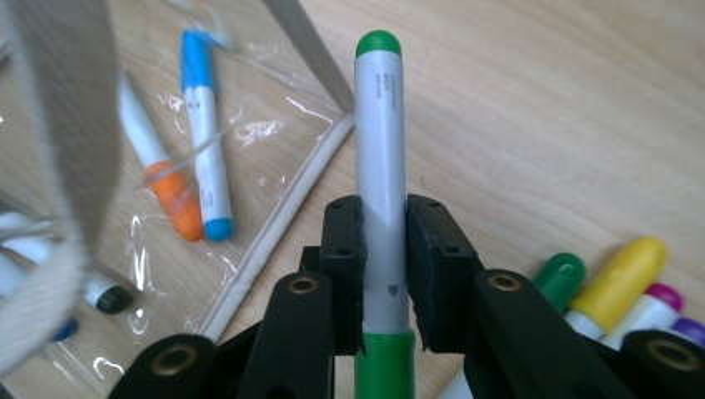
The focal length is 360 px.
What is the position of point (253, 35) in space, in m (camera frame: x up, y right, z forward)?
(0.102, -0.061, 0.225)

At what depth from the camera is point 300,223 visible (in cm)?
19.3

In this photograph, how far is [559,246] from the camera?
0.172 meters

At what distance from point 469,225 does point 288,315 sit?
0.137 m

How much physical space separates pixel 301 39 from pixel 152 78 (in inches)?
5.55

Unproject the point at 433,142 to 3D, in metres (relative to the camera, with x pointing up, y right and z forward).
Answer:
(0.030, 0.043, 0.193)

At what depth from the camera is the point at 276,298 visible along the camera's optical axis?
67 mm

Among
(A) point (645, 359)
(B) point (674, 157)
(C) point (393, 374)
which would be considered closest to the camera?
(A) point (645, 359)

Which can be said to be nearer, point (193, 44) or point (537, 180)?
point (537, 180)

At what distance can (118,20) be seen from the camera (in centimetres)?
24.3

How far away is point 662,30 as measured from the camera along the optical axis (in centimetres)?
18.9

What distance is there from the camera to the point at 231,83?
0.718 feet

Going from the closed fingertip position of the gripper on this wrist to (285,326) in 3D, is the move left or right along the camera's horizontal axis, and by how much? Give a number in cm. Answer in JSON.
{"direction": "left", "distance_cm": 2.0}

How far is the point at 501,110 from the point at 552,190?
0.049 meters

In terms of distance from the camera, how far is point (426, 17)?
0.211 metres

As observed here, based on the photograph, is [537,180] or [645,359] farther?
[537,180]

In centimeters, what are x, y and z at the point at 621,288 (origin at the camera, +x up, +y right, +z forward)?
(-3.8, 11.3, 15.1)

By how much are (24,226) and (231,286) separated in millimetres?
128

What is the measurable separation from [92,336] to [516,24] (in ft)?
0.954

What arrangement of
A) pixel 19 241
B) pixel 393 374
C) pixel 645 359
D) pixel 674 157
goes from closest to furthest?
pixel 645 359 < pixel 393 374 < pixel 674 157 < pixel 19 241

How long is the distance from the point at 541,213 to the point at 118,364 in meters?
0.231

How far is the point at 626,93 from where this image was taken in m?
0.184

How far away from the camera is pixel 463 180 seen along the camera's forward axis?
186 millimetres

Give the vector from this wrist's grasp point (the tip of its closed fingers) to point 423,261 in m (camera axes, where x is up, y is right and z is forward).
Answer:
(-0.008, 0.008, -0.029)

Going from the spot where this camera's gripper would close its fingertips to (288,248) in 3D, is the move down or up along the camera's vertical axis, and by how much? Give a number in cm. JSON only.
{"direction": "down", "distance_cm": 1.9}

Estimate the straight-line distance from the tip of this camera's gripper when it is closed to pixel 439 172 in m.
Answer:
0.087

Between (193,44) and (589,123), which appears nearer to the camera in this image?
(589,123)
